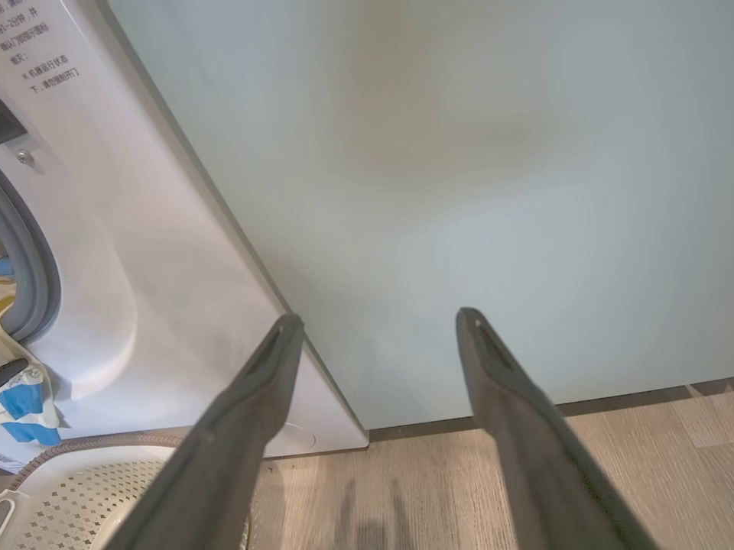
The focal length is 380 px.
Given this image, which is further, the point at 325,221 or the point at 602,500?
the point at 325,221

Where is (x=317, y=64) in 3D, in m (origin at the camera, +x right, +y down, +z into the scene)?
(-0.024, -0.101, 0.179)

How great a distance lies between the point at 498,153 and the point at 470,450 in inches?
16.06

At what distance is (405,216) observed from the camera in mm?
238

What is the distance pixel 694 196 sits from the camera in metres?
0.225

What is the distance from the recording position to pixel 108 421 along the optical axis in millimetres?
440

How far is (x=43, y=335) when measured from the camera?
0.362 metres

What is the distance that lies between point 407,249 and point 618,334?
0.222 m

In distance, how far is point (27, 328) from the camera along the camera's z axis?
13.75 inches

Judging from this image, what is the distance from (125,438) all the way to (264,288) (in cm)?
33.0

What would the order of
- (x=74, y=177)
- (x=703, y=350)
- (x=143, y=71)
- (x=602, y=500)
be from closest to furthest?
(x=602, y=500) < (x=143, y=71) < (x=74, y=177) < (x=703, y=350)

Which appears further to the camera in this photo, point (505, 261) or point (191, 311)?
point (191, 311)

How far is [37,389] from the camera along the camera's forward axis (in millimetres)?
385

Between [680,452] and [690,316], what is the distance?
225 mm

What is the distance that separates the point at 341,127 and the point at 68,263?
0.251 metres

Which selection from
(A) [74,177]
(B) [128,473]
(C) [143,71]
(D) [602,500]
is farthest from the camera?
(B) [128,473]

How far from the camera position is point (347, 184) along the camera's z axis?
22.3 cm

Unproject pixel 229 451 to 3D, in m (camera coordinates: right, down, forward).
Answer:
(-0.025, 0.033, 0.069)

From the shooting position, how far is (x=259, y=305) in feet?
0.978

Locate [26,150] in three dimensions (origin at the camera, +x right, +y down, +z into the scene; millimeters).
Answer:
(-211, -78, 229)

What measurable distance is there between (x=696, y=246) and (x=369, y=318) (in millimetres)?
249

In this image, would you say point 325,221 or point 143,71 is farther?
point 325,221

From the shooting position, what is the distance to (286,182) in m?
0.222
